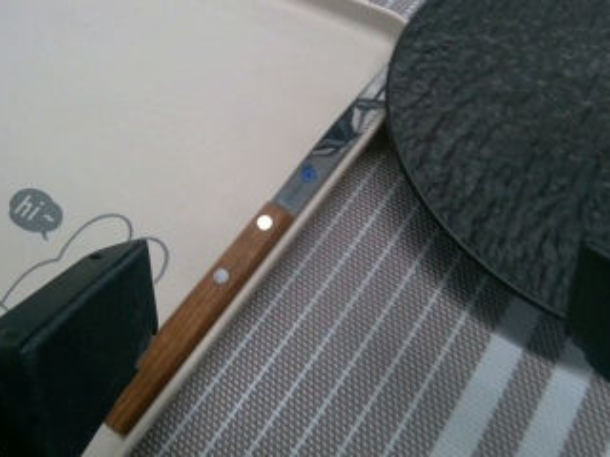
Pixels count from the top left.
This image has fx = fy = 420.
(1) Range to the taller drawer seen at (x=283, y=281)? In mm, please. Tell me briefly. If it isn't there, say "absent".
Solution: absent
(2) Locate the wooden handle and estimate the distance from the camera (mm). If it isn't there, say "absent".
Solution: (x=204, y=307), 153 mm
(3) depth from camera for the spot at (x=538, y=46)
In mm, please. Tell me briefly.
Solution: Somewhere near 193 mm.
(4) Where in the image can you see the dark plate? If it isn't there, say "absent".
Solution: (x=567, y=124)
